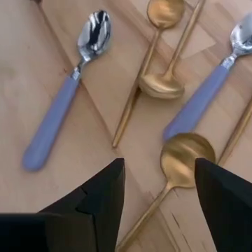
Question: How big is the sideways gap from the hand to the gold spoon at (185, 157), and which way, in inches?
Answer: right by 0.8

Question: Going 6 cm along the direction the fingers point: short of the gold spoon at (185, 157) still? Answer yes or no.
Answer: No.

